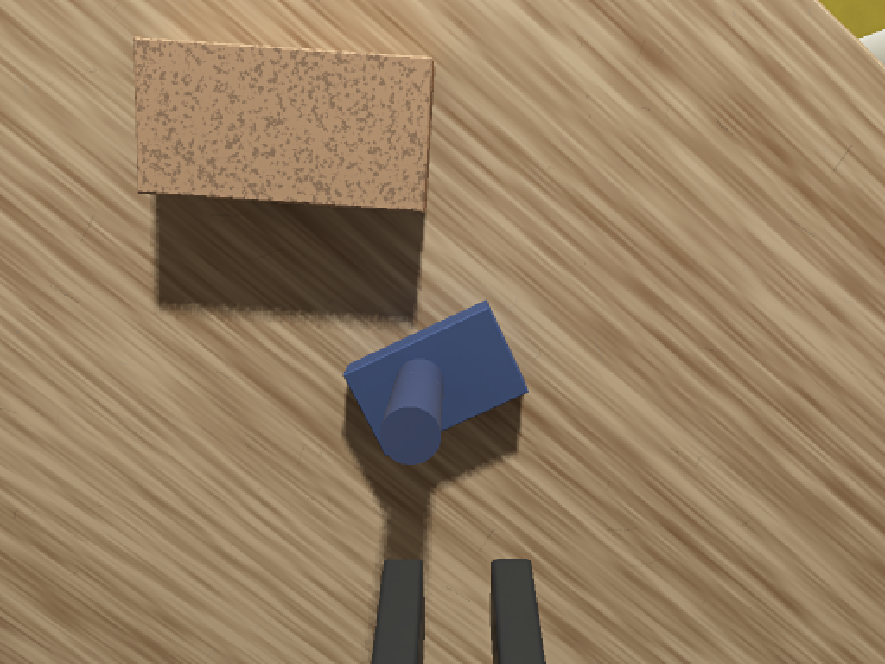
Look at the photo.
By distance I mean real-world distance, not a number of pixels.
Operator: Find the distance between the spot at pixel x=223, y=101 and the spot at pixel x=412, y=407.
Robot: 13 cm
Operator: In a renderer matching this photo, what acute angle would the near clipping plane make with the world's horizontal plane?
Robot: 12 deg
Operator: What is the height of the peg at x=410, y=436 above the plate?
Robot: 6 cm
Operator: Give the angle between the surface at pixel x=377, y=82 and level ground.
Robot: 0 deg
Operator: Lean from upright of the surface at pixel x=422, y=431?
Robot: 90 deg
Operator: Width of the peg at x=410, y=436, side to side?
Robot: 2 cm
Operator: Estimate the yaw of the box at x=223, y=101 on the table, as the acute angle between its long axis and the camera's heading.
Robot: 89 deg
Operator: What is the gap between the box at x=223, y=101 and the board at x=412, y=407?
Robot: 4 cm
